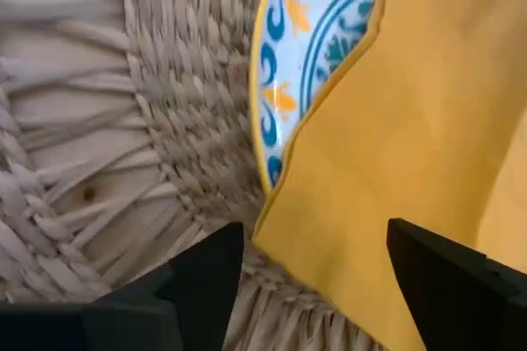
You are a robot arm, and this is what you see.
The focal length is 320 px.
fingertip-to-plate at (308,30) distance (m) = 0.081
